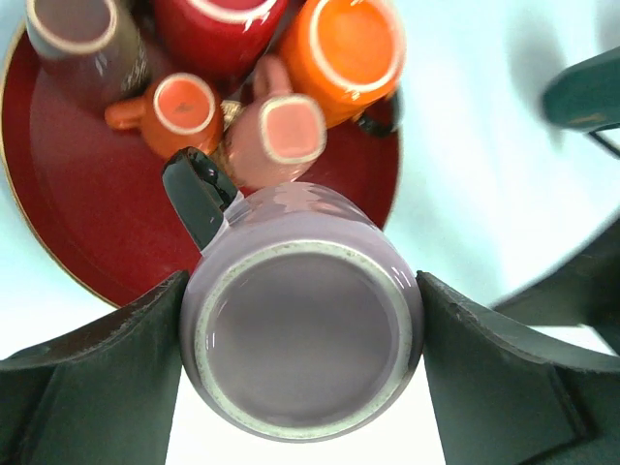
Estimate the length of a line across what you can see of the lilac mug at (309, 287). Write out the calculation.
Physical size ≈ 7.1 cm
Edges: (183, 301), (414, 276)
Size in pixels = sqrt((414 - 183)^2 + (301 - 276)^2) = 232 px
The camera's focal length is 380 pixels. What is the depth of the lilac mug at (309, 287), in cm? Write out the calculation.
Distance from the camera = focal length * physical size / size in pixels = 380 * 7.1 / 232 = 11.6 cm
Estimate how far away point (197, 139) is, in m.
0.258
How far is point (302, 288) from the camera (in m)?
0.112
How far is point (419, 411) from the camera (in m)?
0.397
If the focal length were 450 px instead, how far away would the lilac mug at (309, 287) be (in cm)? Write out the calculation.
Distance from the camera = focal length * physical size / size in pixels = 450 * 7.1 / 232 = 13.8 cm
